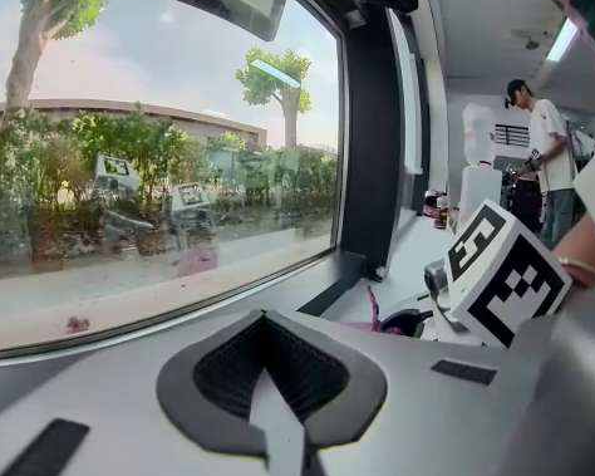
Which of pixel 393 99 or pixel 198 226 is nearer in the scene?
pixel 198 226

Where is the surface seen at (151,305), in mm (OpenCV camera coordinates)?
(-160, 82, 170)

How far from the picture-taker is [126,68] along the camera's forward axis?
3.68 inches

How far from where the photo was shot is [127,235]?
0.143 metres

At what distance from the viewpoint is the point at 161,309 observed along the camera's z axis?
7.00 inches

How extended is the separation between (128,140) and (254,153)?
0.529 feet

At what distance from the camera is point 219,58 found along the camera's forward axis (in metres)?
0.164

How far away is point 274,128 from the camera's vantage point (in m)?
0.263

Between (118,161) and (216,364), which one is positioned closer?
(216,364)

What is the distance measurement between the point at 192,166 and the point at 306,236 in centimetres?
26.0

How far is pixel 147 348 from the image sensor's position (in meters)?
0.132

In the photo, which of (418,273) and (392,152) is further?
(418,273)

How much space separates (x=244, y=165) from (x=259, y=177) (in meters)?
0.032

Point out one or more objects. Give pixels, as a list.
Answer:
- glass (109, 151)
- person (545, 157)

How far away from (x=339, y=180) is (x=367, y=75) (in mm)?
257

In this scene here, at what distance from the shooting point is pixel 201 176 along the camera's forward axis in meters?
0.194

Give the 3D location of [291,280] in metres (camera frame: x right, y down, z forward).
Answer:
(-0.008, 0.070, 0.309)

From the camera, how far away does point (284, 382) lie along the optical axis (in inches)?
3.47
